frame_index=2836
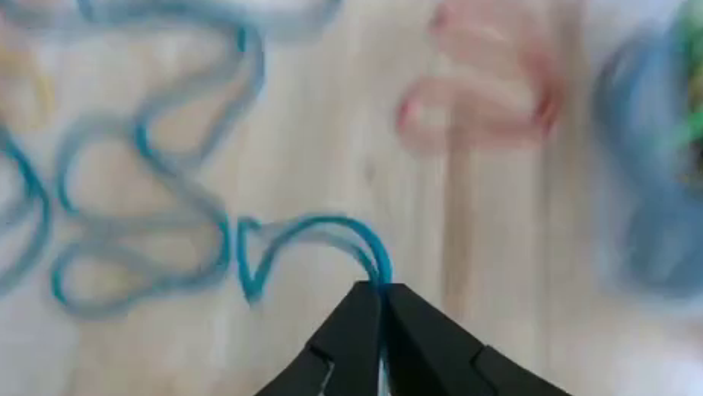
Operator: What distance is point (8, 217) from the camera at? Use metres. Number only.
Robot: 0.179
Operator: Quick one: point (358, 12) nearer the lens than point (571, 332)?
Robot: No.
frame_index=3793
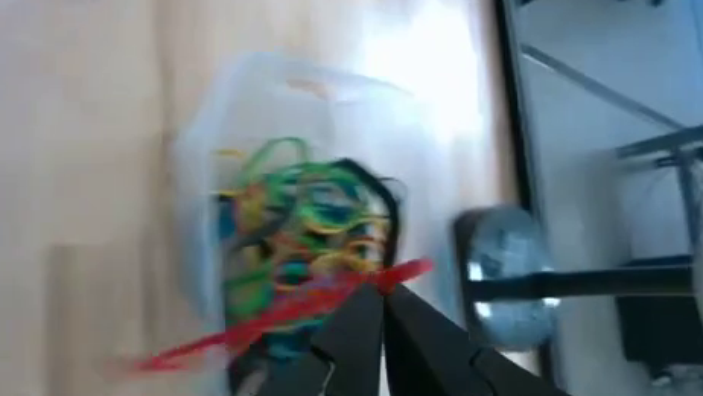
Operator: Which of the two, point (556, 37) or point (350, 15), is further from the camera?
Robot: point (556, 37)
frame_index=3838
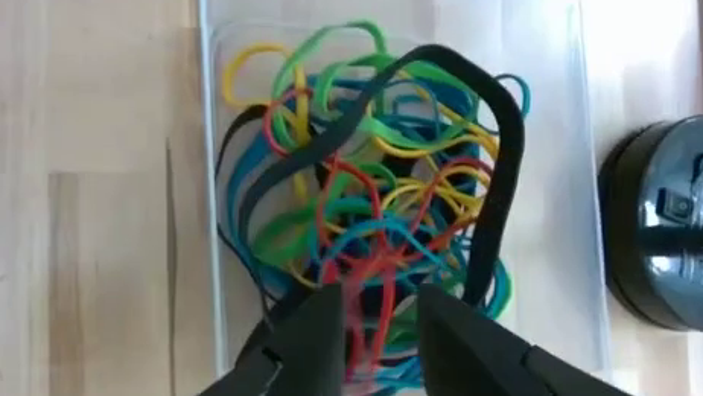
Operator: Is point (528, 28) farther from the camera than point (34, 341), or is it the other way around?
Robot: point (528, 28)
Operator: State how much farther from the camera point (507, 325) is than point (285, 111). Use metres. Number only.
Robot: 0.066
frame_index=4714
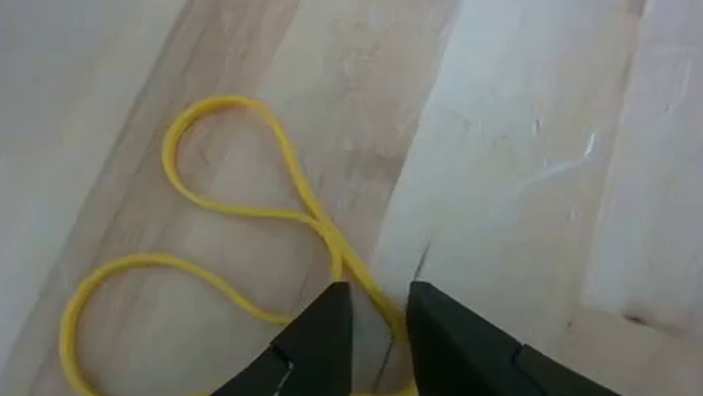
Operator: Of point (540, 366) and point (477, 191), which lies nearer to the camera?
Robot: point (540, 366)
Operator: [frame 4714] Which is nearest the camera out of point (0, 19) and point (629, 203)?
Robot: point (629, 203)
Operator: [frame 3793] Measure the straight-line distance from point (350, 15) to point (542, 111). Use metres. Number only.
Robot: 2.255
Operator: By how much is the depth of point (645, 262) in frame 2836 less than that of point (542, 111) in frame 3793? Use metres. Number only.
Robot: 2.223
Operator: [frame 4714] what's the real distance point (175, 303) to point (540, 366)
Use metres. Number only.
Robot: 0.070
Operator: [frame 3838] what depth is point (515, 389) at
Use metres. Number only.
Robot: 0.064
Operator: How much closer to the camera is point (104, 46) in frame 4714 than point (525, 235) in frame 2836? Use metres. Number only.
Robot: 0.090
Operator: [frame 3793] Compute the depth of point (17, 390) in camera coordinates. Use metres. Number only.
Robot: 0.207
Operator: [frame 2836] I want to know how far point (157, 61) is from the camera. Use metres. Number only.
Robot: 0.209
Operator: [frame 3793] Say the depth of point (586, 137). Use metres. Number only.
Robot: 2.687
